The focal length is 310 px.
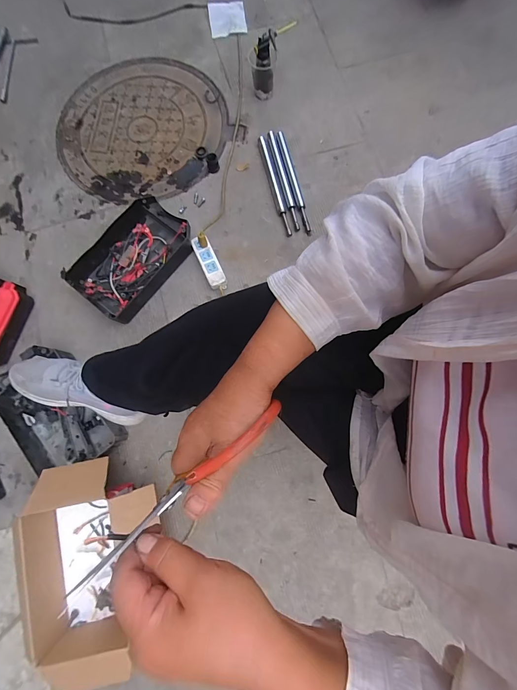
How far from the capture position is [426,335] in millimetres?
279

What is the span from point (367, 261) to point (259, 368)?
0.134m

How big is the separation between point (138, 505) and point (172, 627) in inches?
26.11

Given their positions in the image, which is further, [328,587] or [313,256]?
[328,587]

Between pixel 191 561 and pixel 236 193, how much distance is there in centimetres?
102.4

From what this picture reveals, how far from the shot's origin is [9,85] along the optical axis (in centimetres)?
116.8

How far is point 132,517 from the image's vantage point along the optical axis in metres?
0.781

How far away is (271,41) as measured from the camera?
3.066 ft

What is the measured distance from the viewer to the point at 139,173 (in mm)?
1065

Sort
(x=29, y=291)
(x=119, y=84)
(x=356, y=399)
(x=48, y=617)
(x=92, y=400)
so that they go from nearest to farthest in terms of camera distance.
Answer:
(x=356, y=399), (x=92, y=400), (x=48, y=617), (x=29, y=291), (x=119, y=84)

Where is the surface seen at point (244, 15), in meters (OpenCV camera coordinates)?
(-0.050, -1.263, 1.148)

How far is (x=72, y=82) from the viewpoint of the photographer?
1.192 m

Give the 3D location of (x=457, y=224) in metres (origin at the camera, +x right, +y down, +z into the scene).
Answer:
(0.155, -0.094, 0.231)

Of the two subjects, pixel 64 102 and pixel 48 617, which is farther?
pixel 64 102

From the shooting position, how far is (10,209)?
1083mm

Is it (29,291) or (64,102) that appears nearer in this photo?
(29,291)

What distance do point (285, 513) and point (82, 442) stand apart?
1.962 ft

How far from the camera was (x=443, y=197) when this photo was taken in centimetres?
23.3

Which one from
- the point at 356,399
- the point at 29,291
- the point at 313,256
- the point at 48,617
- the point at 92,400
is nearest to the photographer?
the point at 313,256

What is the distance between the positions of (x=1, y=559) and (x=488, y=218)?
4.257ft

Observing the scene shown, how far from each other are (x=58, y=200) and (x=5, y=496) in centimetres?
93.8

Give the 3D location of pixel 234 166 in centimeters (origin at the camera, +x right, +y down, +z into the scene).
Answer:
(-7.7, -60.5, 102.7)

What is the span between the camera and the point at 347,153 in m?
1.056
